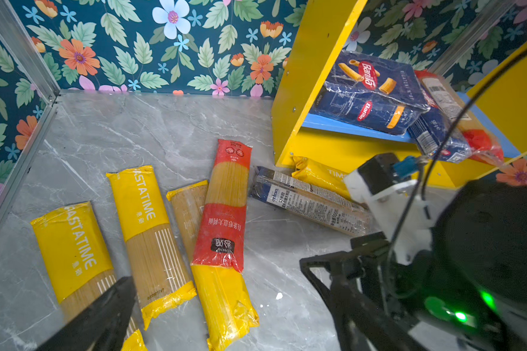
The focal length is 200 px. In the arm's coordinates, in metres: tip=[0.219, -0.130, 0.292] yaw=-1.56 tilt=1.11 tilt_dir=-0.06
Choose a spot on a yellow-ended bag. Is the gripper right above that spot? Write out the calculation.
Yellow-ended bag: pixel (72, 250)
Going straight down, the gripper lands at: (207, 319)
Error right in the image ≈ -0.219 m
Error up in the image ≈ 0.085 m
Image right, in the arm's axes = (cos(yaw), sin(yaw)) = (cos(-1.56), sin(-1.56)) = (0.011, -1.000)
Image up, in the arm's axes = (-sin(yaw), cos(yaw)) = (1.000, 0.011)
Move = error right × image right + error up × image up = -0.219 × (0.011, -1.000) + 0.085 × (1.000, 0.011) = (0.083, 0.220) m
Target = tip + move = (0.219, -0.130) + (0.083, 0.220) = (0.302, 0.090) m
Length of the move = √(0.083² + 0.220²) = 0.235 m
Lined up (within 0.02 m)? 0.235 ≥ 0.02, so no
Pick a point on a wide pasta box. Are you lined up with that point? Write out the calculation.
Wide pasta box: pixel (370, 95)
Going straight down, the gripper lands at: (207, 319)
Error right in the image ≈ 0.255 m
Error up in the image ≈ 0.293 m
Image right, in the arm's axes = (cos(yaw), sin(yaw)) = (cos(-1.56), sin(-1.56)) = (0.011, -1.000)
Image up, in the arm's axes = (-sin(yaw), cos(yaw)) = (1.000, 0.011)
Move = error right × image right + error up × image up = 0.255 × (0.011, -1.000) + 0.293 × (1.000, 0.011) = (0.296, -0.252) m
Target = tip + move = (0.219, -0.130) + (0.296, -0.252) = (0.515, -0.382) m
Length of the move = √(0.296² + (-0.252)²) = 0.389 m
Lined up (within 0.02 m)? 0.389 ≥ 0.02, so no
